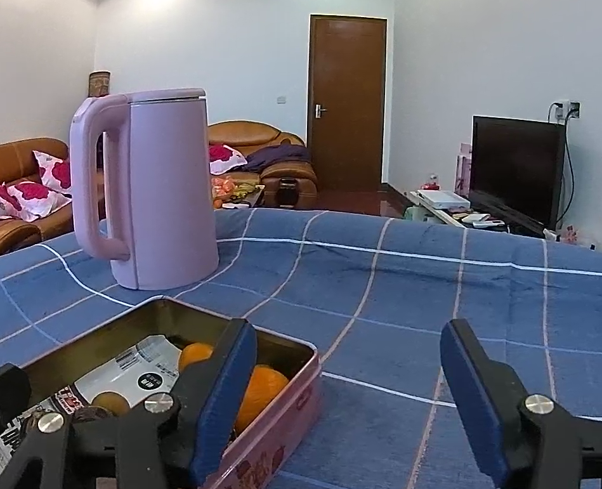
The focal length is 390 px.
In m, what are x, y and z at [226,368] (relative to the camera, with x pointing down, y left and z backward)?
(0.032, 0.019, -0.095)

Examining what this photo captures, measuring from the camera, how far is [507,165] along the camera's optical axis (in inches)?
64.37

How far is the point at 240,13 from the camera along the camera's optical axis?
373.1 centimetres

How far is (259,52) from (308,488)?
433.3cm

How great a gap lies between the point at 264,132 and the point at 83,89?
221.7 centimetres

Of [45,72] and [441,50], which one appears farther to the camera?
[45,72]

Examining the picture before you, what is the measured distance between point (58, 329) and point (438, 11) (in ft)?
10.832

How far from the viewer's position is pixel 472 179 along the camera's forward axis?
2003 mm

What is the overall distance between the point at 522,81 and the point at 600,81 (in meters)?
0.603

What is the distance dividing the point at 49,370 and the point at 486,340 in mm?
335

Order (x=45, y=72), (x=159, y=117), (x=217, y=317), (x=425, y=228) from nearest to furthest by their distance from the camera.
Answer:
(x=217, y=317) < (x=159, y=117) < (x=425, y=228) < (x=45, y=72)

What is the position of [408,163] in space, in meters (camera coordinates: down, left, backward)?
(-0.785, -1.031, -3.616)

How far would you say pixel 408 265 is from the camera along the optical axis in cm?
38.3

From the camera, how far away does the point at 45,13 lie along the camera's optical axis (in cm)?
266.5

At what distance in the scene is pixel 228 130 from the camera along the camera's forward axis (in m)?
3.740

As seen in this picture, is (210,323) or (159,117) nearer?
(210,323)

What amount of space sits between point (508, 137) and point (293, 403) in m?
1.802

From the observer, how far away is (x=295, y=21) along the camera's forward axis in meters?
3.798

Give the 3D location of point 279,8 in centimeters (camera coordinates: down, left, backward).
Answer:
(-258.8, 30.3, -374.1)

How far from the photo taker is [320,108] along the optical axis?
13.496ft

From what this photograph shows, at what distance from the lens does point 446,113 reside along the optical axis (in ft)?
8.688

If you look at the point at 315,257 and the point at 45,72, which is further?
the point at 45,72

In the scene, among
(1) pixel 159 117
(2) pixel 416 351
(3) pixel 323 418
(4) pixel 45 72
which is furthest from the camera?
(4) pixel 45 72
